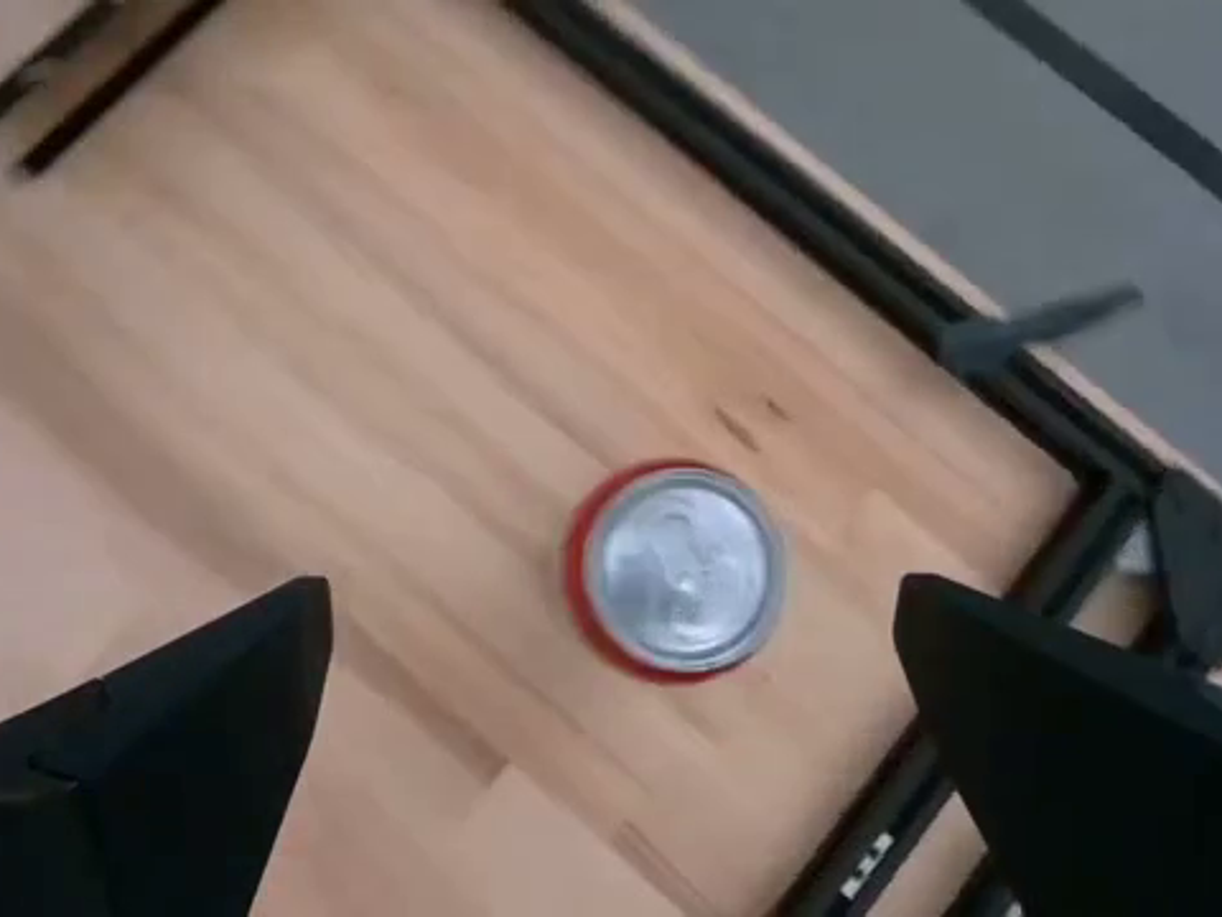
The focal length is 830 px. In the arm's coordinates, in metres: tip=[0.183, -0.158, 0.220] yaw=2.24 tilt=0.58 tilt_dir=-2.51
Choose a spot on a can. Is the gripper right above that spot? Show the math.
Can: at (673, 546)
Going straight down, the gripper lands at: (560, 631)
Offset right in the picture ≈ 0.027 m
Offset up in the picture ≈ 0.021 m
Picture right, in the arm's axes = (cos(yaw), sin(yaw)) = (cos(2.24), sin(2.24)) = (-0.620, 0.784)
Picture up, in the arm's axes = (-sin(yaw), cos(yaw)) = (-0.784, -0.620)
Move = offset right × picture right + offset up × picture up = 0.027 × (-0.620, 0.784) + 0.021 × (-0.784, -0.620) = (-0.033, 0.008) m
Goal = tip + move = (0.183, -0.158) + (-0.033, 0.008) = (0.150, -0.150) m
Length of the move = √((-0.033)² + 0.008²) = 0.034 m
Lined up (within 0.02 m)? 0.034 ≥ 0.02, so no
